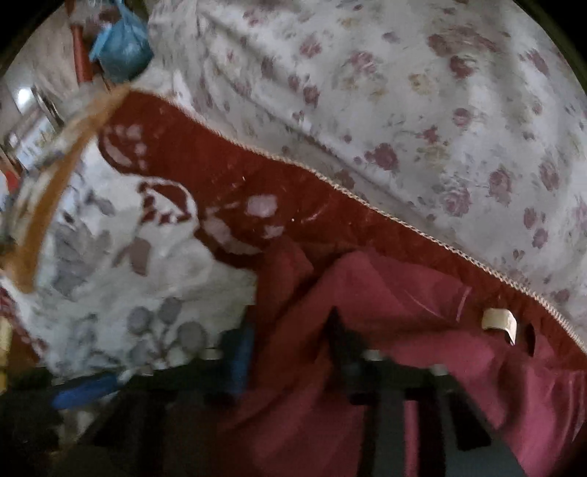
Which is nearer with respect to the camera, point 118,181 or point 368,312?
point 368,312

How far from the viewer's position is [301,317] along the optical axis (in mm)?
108

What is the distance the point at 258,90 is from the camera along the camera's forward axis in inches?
8.30

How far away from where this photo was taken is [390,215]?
0.207m

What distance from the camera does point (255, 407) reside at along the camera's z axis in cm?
8.6

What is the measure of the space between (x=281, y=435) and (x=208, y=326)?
92 millimetres

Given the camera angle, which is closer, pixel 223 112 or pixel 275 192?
pixel 275 192

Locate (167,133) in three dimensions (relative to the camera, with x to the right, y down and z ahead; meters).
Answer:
(-0.174, -0.170, 0.254)

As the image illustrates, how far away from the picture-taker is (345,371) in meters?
0.071

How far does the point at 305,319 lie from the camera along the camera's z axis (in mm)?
108

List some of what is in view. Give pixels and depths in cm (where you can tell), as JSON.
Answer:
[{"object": "rose-print sheet", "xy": [403, 92], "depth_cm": 13.7}, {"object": "pale tag", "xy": [498, 321]}]

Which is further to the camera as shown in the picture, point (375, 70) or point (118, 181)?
point (118, 181)

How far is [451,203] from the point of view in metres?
0.158

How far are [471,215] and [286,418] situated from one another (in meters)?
0.206

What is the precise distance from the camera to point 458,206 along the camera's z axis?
0.155m

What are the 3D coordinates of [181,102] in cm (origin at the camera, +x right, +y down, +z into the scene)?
(-17.3, -24.1, 27.1)

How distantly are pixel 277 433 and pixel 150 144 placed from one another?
13.56 inches

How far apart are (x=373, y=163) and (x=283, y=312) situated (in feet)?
0.519
